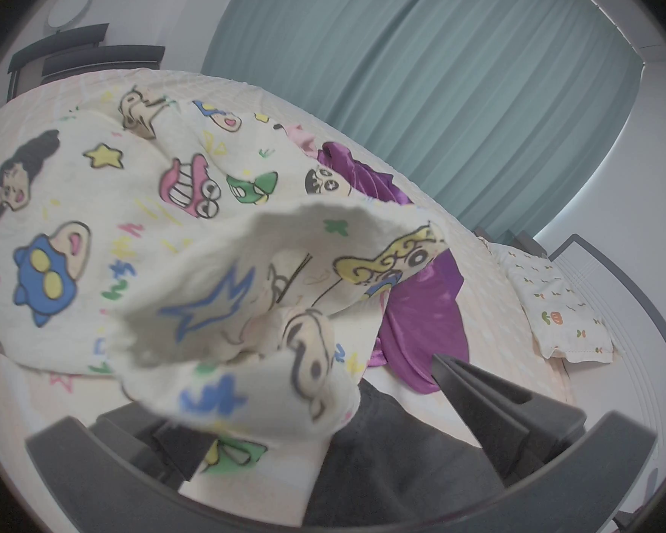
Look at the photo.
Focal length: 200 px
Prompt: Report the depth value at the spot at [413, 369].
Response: about 0.124 metres

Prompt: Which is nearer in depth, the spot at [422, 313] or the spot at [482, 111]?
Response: the spot at [422, 313]

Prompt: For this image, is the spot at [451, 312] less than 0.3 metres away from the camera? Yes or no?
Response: yes

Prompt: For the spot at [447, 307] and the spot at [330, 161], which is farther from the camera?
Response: the spot at [330, 161]

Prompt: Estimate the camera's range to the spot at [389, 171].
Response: about 0.738 metres

